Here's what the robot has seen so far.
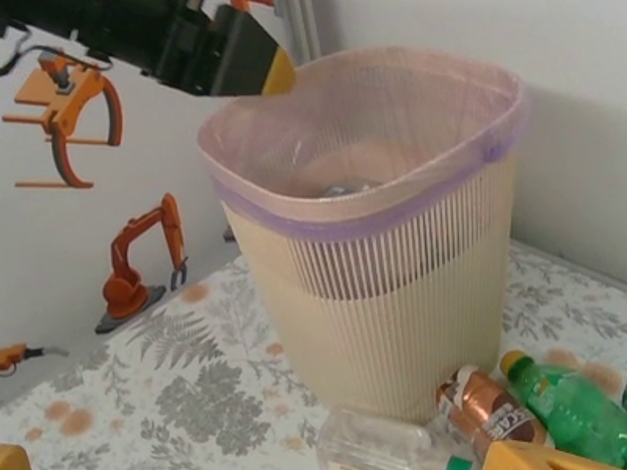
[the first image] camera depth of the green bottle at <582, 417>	51.9 centimeters
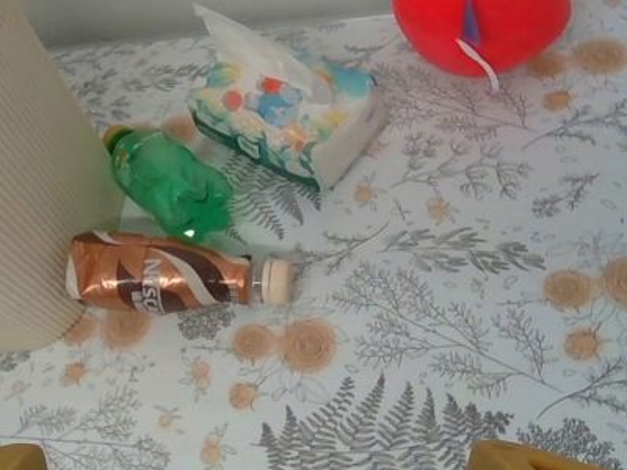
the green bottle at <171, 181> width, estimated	6.0 centimeters
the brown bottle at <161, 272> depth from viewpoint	43.3 centimeters
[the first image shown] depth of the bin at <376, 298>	49.4 centimeters
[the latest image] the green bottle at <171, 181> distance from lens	48.1 centimeters
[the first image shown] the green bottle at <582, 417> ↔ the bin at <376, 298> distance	20.9 centimeters
